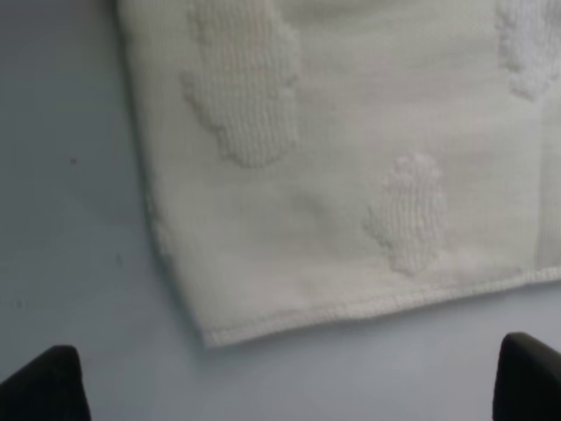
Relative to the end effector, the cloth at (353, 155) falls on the right.
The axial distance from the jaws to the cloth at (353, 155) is 2.4 in.
